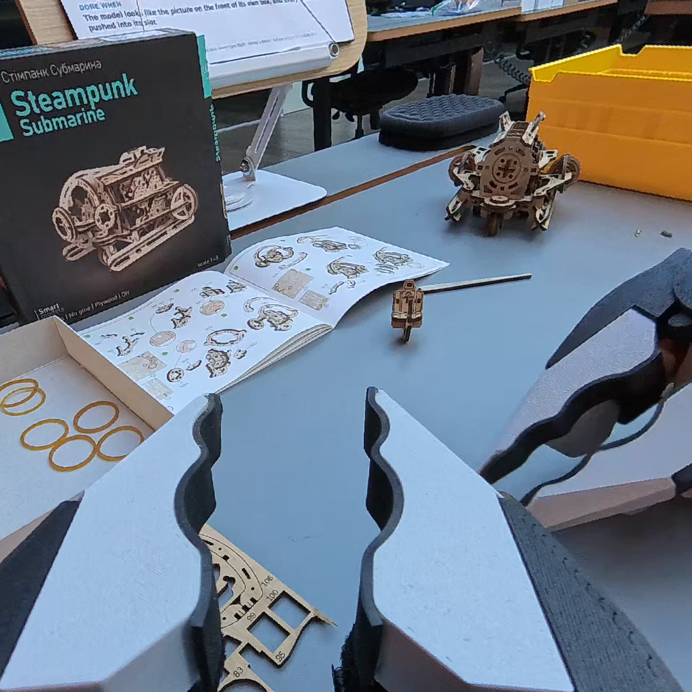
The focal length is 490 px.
How far is the open booklet at (261, 298) from me, looking through this camera (cm)? No need to be exact.
40
Does the camera see the spot at (334, 380) from a shorter distance than the spot at (514, 100)?
yes
How much distance separates the camera from the printed black box at (70, 171) (cm)? No need to be exact.
35
What distance is there between the printed black box at (70, 171) and the spot at (514, 100) (cm)? No need to be exact.
505
